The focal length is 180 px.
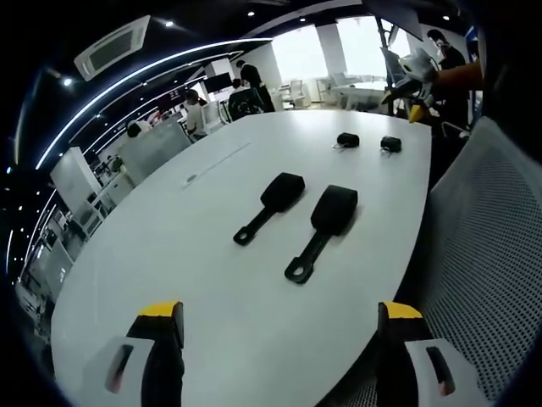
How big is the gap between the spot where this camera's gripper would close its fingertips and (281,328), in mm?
88

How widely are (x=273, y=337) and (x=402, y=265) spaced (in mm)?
176

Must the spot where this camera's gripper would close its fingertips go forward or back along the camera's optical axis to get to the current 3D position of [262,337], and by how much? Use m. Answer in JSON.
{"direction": "forward", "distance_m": 0.053}

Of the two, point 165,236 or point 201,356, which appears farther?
point 165,236

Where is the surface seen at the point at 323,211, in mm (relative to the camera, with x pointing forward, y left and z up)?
(244, -63, 5)

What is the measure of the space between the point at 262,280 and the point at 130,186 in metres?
1.051

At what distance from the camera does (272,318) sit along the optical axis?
183 millimetres

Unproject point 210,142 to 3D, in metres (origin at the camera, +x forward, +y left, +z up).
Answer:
(0.756, 0.322, 0.342)

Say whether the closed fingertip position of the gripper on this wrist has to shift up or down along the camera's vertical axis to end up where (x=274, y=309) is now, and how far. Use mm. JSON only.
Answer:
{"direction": "down", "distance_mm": 52}

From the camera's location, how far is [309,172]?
0.364 meters

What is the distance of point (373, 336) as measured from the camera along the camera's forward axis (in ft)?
0.452

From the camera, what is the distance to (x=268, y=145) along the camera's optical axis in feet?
1.720

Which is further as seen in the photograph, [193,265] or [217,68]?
[217,68]

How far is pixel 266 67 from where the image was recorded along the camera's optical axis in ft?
11.823

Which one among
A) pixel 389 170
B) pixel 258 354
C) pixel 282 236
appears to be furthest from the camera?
pixel 389 170

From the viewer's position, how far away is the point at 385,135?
421 mm

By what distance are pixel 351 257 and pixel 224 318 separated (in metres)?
0.179

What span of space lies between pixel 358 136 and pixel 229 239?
0.392m

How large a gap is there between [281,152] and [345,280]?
0.376 m

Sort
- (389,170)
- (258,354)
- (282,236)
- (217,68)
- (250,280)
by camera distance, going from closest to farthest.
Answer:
(258,354)
(250,280)
(282,236)
(389,170)
(217,68)

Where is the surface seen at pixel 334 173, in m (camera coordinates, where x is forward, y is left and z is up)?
(0.342, -0.111, 0.084)

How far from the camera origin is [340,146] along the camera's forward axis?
1.370 ft

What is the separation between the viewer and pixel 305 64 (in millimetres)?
3171

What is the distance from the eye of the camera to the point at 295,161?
41.1 centimetres

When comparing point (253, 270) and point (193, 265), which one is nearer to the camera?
point (253, 270)

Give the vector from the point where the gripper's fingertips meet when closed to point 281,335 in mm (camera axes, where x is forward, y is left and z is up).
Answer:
(51, 0, -74)

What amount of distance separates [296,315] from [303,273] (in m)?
0.053
